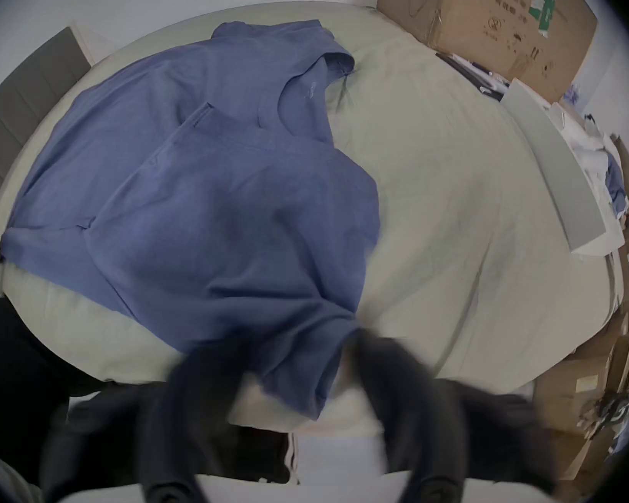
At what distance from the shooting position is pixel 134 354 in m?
0.104

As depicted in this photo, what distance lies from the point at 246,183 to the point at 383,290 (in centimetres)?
11.2

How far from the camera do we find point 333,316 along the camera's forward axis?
4.45 inches

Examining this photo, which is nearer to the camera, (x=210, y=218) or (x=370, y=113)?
(x=210, y=218)

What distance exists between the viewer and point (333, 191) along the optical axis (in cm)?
13.4

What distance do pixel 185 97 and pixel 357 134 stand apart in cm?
18.5

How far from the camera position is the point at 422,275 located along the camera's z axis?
12.7 cm

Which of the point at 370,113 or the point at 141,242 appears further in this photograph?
the point at 370,113

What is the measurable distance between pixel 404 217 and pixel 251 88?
18.5cm

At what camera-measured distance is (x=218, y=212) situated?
0.130 metres

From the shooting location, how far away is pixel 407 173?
0.153m

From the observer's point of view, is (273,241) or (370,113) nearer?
(273,241)

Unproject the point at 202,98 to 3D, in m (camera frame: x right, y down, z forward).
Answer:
(-0.112, -0.156, 0.165)

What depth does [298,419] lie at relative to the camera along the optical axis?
0.098 meters

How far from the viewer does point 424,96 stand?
19.8cm

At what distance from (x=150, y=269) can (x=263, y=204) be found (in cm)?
8.7

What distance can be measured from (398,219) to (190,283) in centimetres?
13.9

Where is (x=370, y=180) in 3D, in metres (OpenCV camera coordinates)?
(0.040, -0.050, 0.147)

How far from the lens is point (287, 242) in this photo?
131 mm

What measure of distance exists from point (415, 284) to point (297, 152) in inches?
4.64

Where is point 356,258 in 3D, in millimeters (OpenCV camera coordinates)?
(25, 4, 128)
